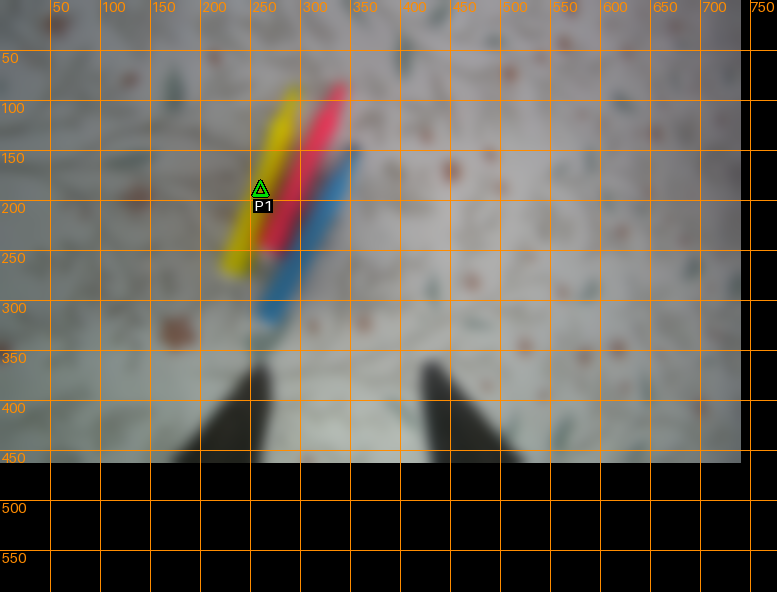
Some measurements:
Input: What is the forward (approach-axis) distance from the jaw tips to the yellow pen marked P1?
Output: 0.086m
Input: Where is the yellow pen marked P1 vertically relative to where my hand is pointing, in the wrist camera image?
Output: Up 0.039m
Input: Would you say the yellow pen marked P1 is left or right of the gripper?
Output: Left
